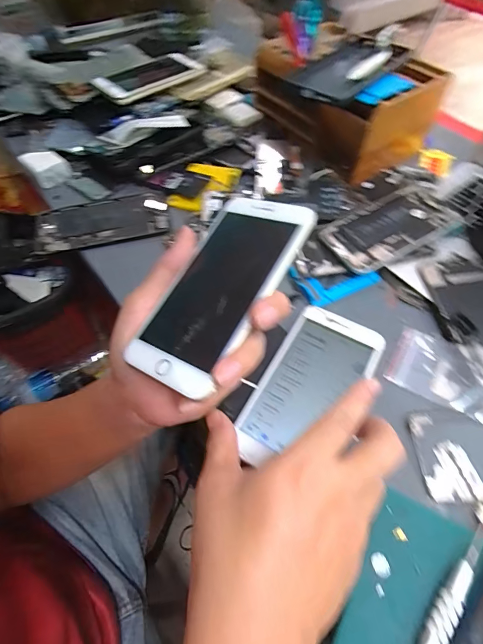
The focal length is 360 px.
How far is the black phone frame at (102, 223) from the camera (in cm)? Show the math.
Edge pixels: (36, 235), (167, 211)
True size across the line of sight: about 16.2 cm
Size in pixels = sqrt((167 - 36)^2 + (235 - 211)^2) = 133 px
Distance = focal length * true size / size in pixels = 360 * 16.2 / 133 = 43.8 cm
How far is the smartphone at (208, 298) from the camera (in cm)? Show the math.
Edge pixels: (275, 201), (162, 384)
True size across the line of sight: about 14.9 cm
Size in pixels = sqrt((275 - 162)^2 + (384 - 201)^2) = 215 px
Distance = focal length * true size / size in pixels = 360 * 14.9 / 215 = 24.9 cm
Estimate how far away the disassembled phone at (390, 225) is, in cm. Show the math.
Edge pixels: (335, 257), (440, 203)
True size across the line of sight: about 13.2 cm
Size in pixels = sqrt((440 - 335)^2 + (257 - 203)^2) = 118 px
Distance = focal length * true size / size in pixels = 360 * 13.2 / 118 = 40.3 cm
